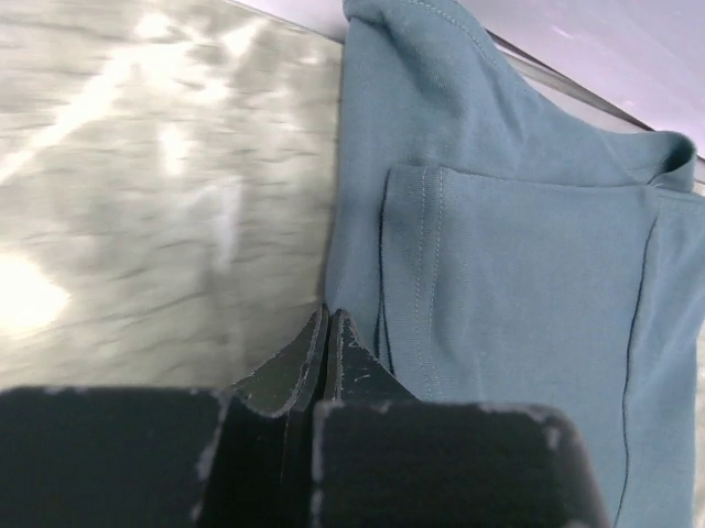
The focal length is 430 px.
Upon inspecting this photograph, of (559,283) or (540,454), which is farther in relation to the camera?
(559,283)

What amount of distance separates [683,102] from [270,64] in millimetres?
255

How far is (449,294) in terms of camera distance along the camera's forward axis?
0.177 metres

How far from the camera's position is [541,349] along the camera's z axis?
21.3 centimetres

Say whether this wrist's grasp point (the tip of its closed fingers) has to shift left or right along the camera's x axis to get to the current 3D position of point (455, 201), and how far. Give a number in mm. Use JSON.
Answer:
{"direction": "right", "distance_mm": 48}

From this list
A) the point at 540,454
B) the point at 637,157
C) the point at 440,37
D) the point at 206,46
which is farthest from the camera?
the point at 637,157

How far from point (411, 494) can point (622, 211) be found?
10.55 inches

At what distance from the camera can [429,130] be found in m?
0.173

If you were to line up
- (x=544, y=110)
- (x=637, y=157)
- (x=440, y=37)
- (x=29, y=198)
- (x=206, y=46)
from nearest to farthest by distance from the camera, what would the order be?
(x=29, y=198), (x=206, y=46), (x=440, y=37), (x=544, y=110), (x=637, y=157)

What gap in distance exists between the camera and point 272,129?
147 mm

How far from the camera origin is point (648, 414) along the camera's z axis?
0.851ft

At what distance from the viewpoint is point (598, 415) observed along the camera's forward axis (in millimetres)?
237

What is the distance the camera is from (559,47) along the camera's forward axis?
21.7cm

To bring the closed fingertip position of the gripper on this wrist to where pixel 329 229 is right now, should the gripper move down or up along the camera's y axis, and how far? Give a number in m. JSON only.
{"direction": "up", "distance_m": 0.031}

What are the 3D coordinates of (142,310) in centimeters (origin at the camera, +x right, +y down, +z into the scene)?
(-6.2, 1.3, 12.7)

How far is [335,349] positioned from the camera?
0.340 feet

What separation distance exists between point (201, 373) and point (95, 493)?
11.1 cm

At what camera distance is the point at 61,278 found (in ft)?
0.385

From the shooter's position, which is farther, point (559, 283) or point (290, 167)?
point (559, 283)

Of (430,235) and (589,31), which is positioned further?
(589,31)

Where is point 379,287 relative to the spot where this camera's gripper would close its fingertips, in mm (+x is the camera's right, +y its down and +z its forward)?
(17, -10, 18)

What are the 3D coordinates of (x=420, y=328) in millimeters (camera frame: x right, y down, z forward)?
(28, 25, 172)

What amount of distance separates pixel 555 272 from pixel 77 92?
212 mm

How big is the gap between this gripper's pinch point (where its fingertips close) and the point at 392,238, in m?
0.041

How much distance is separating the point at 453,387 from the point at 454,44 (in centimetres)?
13.7

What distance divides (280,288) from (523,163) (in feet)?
0.443

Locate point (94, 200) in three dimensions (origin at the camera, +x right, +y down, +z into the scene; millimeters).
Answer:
(-73, -19, 122)
